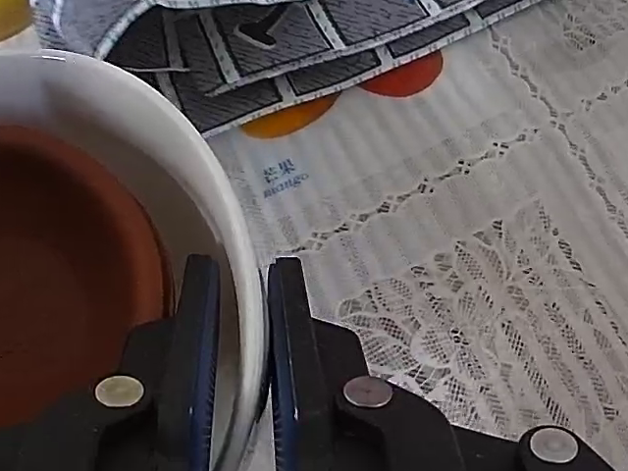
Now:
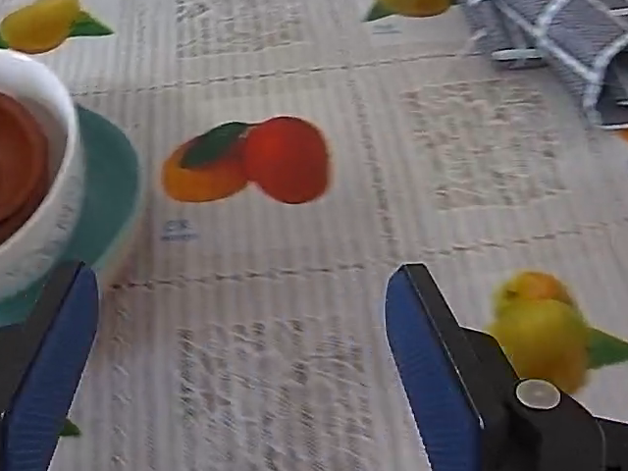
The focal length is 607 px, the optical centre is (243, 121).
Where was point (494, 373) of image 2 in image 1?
on the gripper
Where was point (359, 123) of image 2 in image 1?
out of view
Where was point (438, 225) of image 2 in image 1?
out of view
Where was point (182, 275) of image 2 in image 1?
out of view
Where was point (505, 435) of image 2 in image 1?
on the gripper
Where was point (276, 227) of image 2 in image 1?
out of view
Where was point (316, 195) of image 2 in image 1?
out of view
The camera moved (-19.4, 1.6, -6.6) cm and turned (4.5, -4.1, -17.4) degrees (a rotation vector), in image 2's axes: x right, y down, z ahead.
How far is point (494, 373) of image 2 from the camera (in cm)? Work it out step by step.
In image 1: it moves with the camera, so can't triangulate
Depth ~ 8.0 cm
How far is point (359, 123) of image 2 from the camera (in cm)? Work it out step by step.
In image 1: out of view, so can't triangulate
Depth ~ 31.1 cm
